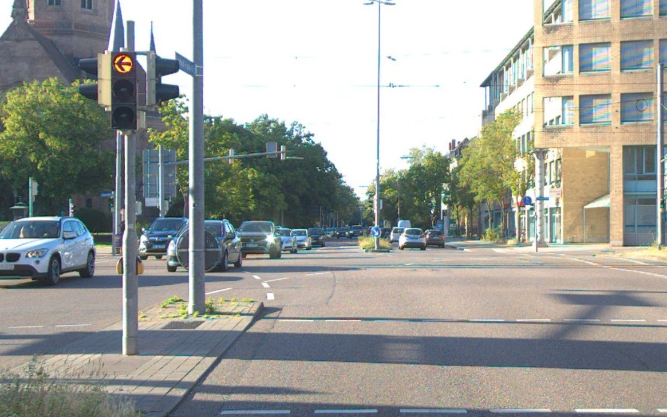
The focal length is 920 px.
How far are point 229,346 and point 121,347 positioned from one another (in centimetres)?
131

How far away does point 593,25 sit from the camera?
213 feet

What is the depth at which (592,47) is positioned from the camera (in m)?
65.0

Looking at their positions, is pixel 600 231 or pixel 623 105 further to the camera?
pixel 600 231

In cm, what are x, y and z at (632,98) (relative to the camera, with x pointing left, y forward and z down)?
(-2107, 6399, -739)

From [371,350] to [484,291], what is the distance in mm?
8033

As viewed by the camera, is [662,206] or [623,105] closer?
[662,206]

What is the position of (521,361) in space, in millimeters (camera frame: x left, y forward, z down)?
(-2000, 9718, 1548)

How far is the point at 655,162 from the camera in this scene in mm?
63909

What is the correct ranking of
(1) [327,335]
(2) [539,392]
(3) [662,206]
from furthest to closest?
(3) [662,206], (1) [327,335], (2) [539,392]

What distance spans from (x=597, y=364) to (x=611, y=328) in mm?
3213

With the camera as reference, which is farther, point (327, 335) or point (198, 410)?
point (327, 335)

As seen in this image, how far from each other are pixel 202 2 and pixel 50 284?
10726mm

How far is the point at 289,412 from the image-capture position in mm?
7284

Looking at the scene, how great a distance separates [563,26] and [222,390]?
61680 millimetres

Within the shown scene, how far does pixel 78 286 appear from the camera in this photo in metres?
21.7

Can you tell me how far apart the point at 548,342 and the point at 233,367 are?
397 cm

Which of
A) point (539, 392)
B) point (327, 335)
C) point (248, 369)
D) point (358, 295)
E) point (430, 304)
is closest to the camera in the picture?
point (539, 392)

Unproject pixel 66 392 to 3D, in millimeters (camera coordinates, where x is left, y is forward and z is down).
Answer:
(1869, 6634, 1233)

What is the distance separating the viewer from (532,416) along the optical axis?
703 cm

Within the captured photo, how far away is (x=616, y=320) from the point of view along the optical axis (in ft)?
43.6

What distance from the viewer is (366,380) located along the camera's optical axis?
8.65 meters

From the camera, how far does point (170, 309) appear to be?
1485 centimetres
